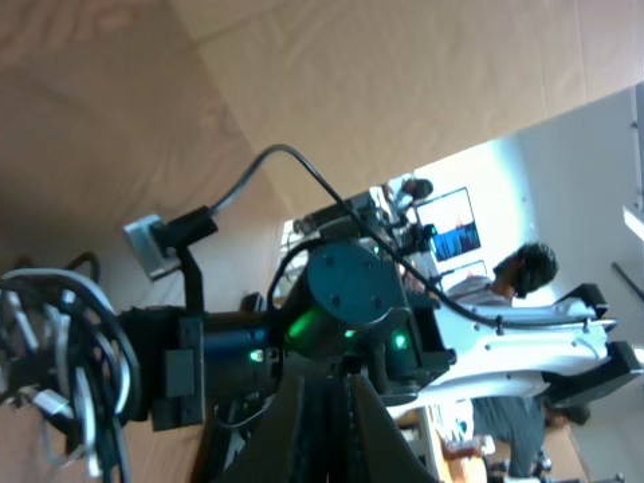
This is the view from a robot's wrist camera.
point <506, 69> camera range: 0.827 meters
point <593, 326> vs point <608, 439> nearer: point <593, 326>
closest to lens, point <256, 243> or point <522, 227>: point <256, 243>
